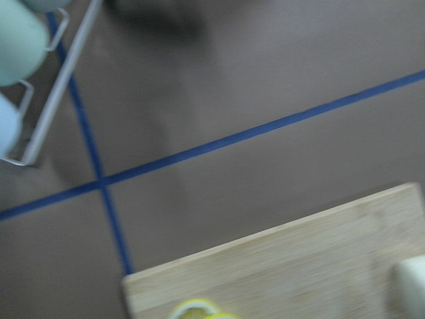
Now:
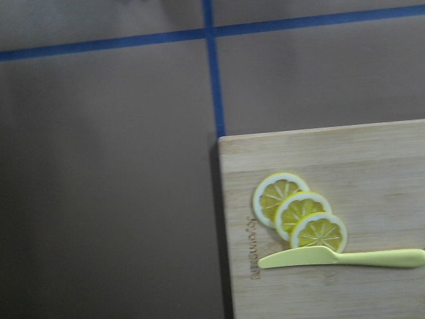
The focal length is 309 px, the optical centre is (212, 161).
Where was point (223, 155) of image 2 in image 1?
[129, 297]
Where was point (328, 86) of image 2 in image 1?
[216, 206]
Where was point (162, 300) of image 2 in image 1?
out of view
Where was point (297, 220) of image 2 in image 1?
out of view
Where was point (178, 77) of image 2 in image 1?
[79, 228]
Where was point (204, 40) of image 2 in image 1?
[99, 190]
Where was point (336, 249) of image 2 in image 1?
out of view
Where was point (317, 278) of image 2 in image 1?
out of view
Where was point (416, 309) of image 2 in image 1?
out of view
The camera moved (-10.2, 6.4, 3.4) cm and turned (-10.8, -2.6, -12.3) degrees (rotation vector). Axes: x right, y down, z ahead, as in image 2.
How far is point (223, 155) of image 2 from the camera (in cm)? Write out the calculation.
In image 1: (129, 297)
Lens distortion: small
Corrected for the turn = (129, 297) rotated by (10.8, 2.6, 12.3) degrees = (129, 214)
Parallax in x = 129 - 223 = -94 px
Pixels from centre = 129 - 212 = -83 px
Depth = (focal length * move right - pixels from centre * move ahead) / parallax = (309 * (-10.2) - (-83) * 3.4) / (-94) = (-3151.8 - (-282.2)) / (-94) = -2869.6 / (-94) = 30.5 cm
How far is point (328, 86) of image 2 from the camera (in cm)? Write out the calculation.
In image 1: (216, 206)
Lens distortion: small
Corrected for the turn = (216, 206) rotated by (10.8, 2.6, 12.3) degrees = (226, 149)
Parallax in x = 226 - 328 = -102 px
Pixels from centre = 226 - 212 = 14 px
Depth = (focal length * move right - pixels from centre * move ahead) / parallax = (309 * (-10.2) - 14 * 3.4) / (-102) = (-3151.8 - 47.6) / (-102) = -3199.4 / (-102) = 31.4 cm
